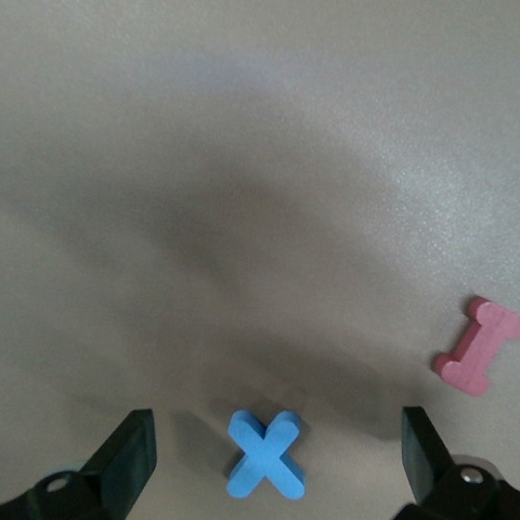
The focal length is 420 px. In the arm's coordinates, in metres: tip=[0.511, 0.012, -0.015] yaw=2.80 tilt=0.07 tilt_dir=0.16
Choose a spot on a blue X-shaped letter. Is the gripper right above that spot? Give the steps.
Blue X-shaped letter: at (264, 444)
Spot straight below the gripper: (279, 414)
Gap right in the picture ≈ -0.004 m
Gap up in the picture ≈ -0.004 m
Picture right, in the arm's axes = (cos(yaw), sin(yaw)) = (cos(2.80), sin(2.80)) = (-0.942, 0.335)
Picture up, in the arm's axes = (-sin(yaw), cos(yaw)) = (-0.335, -0.942)
Move = gap right * picture right + gap up * picture up = -0.004 * (-0.942, 0.335) + (-0.004) * (-0.335, -0.942) = (0.005, 0.002) m
Target = tip + move = (0.511, 0.012) + (0.005, 0.002) = (0.516, 0.014) m
Distance to move = sqrt(0.005^2 + 0.002^2) = 0.005 m
Lined up (within 0.02 m)? 0.005 < 0.02, so yes
